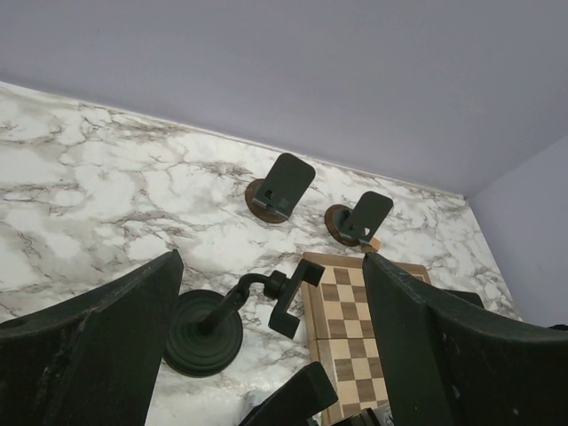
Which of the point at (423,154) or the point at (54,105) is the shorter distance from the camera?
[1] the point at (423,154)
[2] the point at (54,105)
[2]
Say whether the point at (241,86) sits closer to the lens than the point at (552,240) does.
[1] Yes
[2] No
[1]
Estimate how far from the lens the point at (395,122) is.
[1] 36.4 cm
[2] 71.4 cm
[2]
